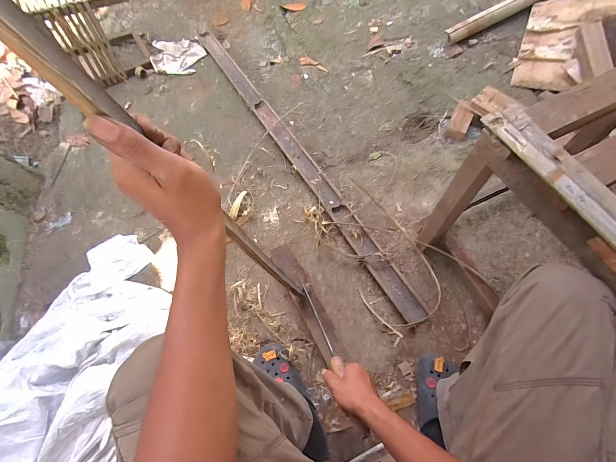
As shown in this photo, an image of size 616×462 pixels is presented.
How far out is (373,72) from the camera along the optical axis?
1.198 meters

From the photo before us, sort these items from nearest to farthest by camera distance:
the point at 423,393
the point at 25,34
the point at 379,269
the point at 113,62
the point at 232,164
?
the point at 25,34 → the point at 423,393 → the point at 379,269 → the point at 232,164 → the point at 113,62

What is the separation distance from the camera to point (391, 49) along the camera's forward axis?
1247mm

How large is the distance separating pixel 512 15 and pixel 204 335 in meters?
1.725

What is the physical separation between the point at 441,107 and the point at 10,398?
4.670 feet

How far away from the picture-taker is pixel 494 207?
89.0cm

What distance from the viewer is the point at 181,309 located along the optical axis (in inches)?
9.91

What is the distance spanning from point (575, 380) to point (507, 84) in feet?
3.817

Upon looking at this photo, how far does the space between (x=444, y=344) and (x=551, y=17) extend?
4.602 feet

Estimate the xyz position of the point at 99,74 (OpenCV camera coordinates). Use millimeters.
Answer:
(-824, -617, 1183)

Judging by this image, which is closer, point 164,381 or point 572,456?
point 164,381

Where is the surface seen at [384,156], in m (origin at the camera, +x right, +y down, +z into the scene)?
(0.257, -0.252, 1.009)

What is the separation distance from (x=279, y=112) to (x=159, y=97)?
507 mm

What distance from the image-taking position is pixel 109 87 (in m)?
1.235

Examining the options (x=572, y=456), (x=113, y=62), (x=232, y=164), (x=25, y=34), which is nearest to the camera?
(x=25, y=34)

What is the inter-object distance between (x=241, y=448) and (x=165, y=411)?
108 millimetres

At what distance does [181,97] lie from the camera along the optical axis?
119.3 centimetres

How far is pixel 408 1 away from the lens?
1.403 m

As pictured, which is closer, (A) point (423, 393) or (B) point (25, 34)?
(B) point (25, 34)

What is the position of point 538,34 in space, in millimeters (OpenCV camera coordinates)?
(922, -788, 1198)

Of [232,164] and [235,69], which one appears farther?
[235,69]

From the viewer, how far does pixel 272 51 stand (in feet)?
4.247

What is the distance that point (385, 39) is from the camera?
4.218 feet
